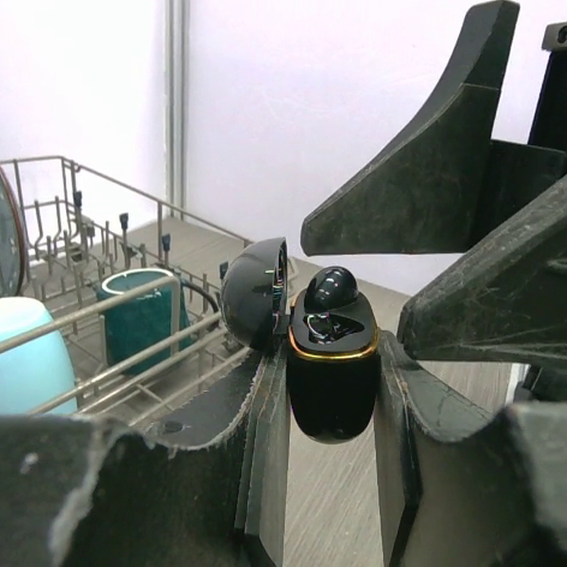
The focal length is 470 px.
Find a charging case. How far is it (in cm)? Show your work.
Location: (333, 372)
Opposite edges: (248, 246), (372, 416)
Apparent size = √((372 − 248)² + (416 − 246)²) = 210 px
Physical size ≈ 5.3 cm
Depth = focal length × physical size / apparent size = 470 × 5.3 / 210 = 11.9 cm
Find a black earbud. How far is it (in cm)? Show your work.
Location: (332, 286)
Opposite edges: (305, 294), (355, 282)
Apparent size = √((355 − 305)² + (294 − 282)²) = 51 px
Physical size ≈ 1.5 cm
Depth = focal length × physical size / apparent size = 470 × 1.5 / 51 = 13.8 cm
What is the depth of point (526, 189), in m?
0.178
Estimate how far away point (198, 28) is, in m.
0.842
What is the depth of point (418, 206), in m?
0.188
